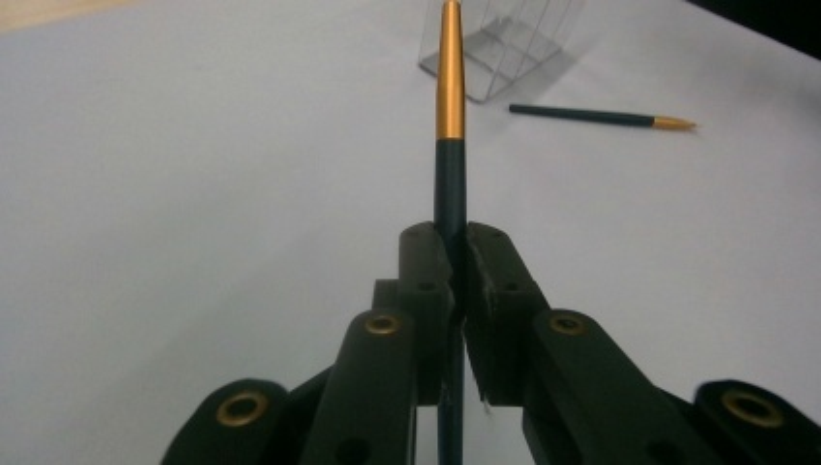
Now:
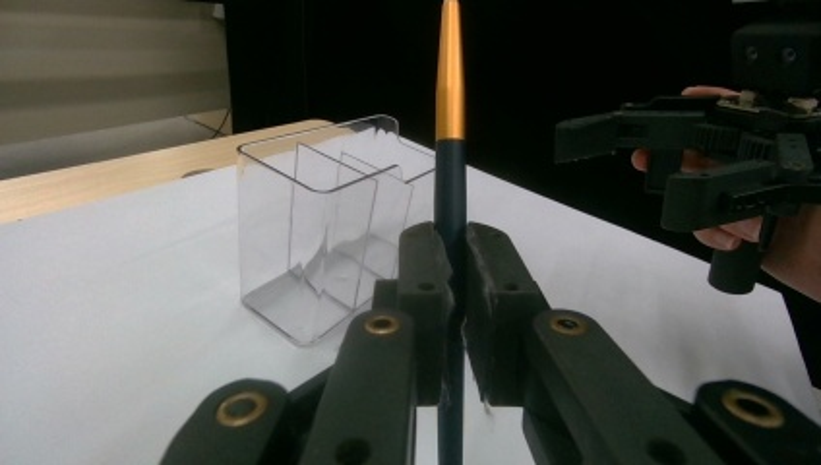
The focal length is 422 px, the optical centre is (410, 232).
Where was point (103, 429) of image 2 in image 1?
[349, 140]
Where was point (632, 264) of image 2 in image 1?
[771, 71]
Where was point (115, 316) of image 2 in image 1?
[324, 67]
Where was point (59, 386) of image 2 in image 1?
[307, 110]
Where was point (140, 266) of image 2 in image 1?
[326, 30]
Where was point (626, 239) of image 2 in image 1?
[768, 47]
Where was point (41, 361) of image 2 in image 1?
[286, 92]
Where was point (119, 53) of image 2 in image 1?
out of view
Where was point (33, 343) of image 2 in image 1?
[275, 80]
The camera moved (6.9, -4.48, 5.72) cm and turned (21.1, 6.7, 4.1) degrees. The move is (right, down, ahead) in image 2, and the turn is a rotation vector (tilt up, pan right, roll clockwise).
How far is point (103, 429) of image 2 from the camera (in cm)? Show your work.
In image 1: (349, 140)
Lens distortion: small
Without the rotation = (349, 140) rotated by (-21.1, -6.7, -4.1) degrees = (297, 304)
Disparity in x = 297 − 103 = 194 px
Pixels from centre = 297 − 410 = -113 px
Depth = (focal length × move right − pixels from centre × move ahead) / disparity = (422 × 6.9 − (-113) × 5.72) / 194 = (2911.8 − (-646.36)) / 194 = 3558.16 / 194 = 18.3 cm
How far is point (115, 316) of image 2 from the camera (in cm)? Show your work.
In image 1: (324, 67)
Lens distortion: small
Without the rotation = (324, 67) rotated by (-21.1, -6.7, -4.1) degrees = (273, 236)
Disparity in x = 273 − 115 = 158 px
Pixels from centre = 273 − 410 = -137 px
Depth = (focal length × move right − pixels from centre × move ahead) / disparity = (422 × 6.9 − (-137) × 5.72) / 158 = (2911.8 − (-783.64)) / 158 = 3695.44 / 158 = 23.4 cm
